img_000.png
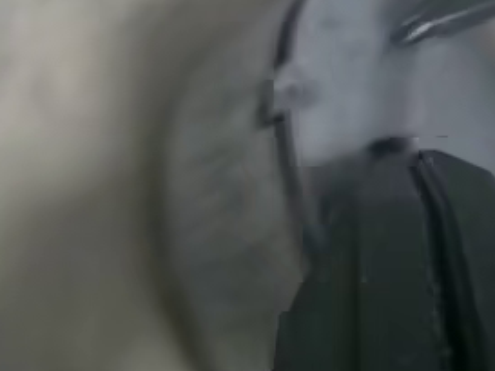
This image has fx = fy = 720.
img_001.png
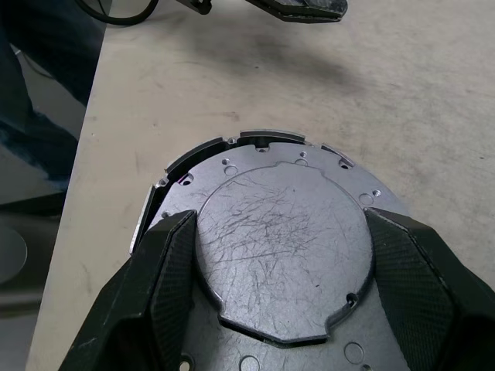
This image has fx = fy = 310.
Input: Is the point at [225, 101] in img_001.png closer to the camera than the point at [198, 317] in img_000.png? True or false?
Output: false
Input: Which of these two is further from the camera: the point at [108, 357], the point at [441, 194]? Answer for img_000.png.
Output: the point at [108, 357]
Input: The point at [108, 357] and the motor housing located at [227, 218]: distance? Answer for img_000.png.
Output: 2.7 centimeters
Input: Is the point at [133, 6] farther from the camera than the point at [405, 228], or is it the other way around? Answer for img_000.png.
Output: the point at [133, 6]
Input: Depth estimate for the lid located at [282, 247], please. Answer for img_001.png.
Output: 9.5 centimeters
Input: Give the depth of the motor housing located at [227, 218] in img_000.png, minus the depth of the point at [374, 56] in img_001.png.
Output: -8.1 centimeters
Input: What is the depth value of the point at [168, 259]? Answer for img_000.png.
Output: 12.4 centimeters
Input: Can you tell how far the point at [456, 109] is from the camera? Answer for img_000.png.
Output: 14.2 centimeters
